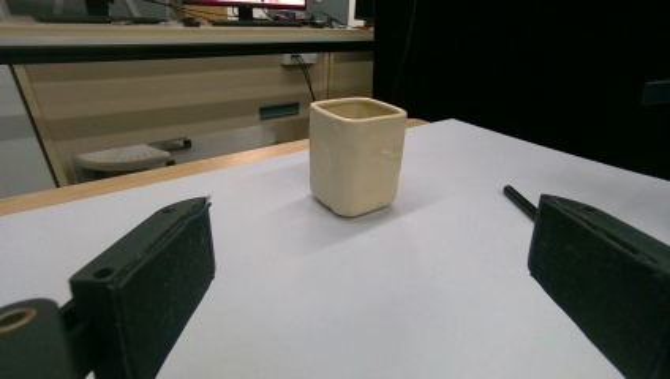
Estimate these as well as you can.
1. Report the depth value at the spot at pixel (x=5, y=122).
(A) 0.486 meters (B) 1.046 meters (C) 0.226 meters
(B) 1.046 meters
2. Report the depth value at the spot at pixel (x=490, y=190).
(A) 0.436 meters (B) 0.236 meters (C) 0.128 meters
(A) 0.436 meters
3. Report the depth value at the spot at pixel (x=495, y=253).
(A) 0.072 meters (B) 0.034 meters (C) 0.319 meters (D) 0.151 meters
(C) 0.319 meters
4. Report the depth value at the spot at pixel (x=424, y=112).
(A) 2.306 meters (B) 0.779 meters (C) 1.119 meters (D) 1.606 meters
(D) 1.606 meters
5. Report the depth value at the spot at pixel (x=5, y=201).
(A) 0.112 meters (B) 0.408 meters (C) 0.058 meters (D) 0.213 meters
(B) 0.408 meters
